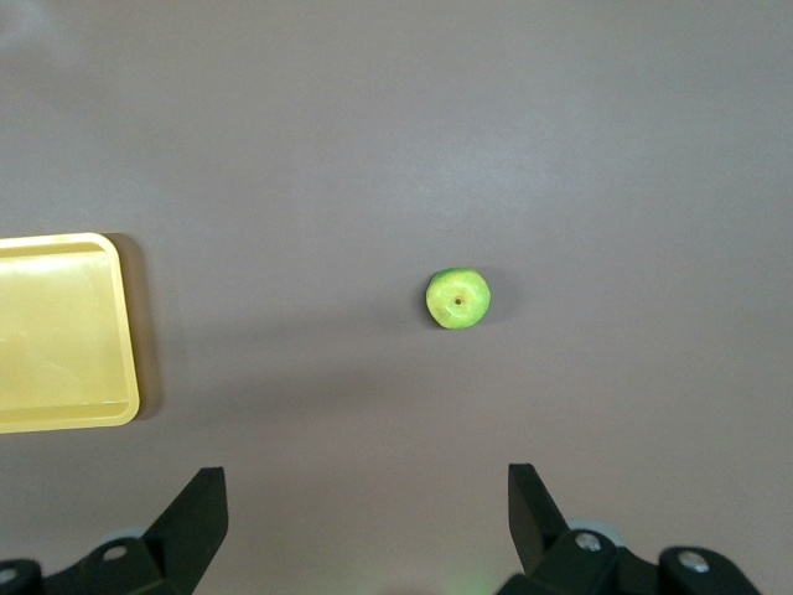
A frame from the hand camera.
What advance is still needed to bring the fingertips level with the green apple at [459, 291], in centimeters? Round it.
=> The green apple at [459, 291]: 43 cm.
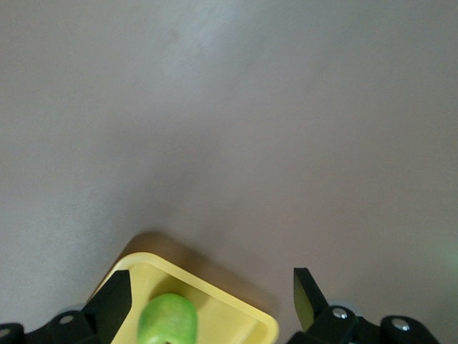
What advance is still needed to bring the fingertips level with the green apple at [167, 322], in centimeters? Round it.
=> The green apple at [167, 322]: 16 cm.
